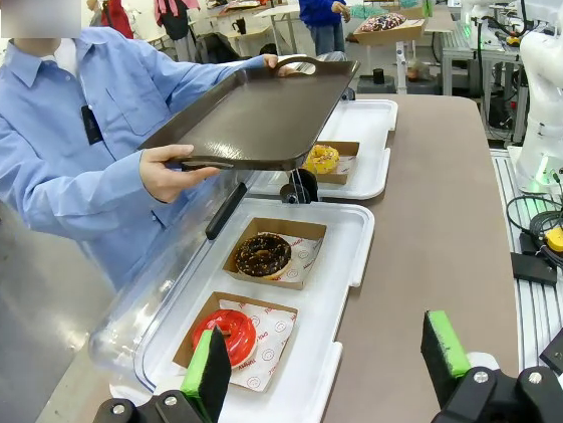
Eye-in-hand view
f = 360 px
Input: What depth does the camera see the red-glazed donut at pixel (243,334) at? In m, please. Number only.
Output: 0.474
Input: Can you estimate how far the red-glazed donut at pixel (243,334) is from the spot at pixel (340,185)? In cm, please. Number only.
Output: 37.7
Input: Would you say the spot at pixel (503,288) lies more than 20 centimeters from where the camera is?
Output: Yes.
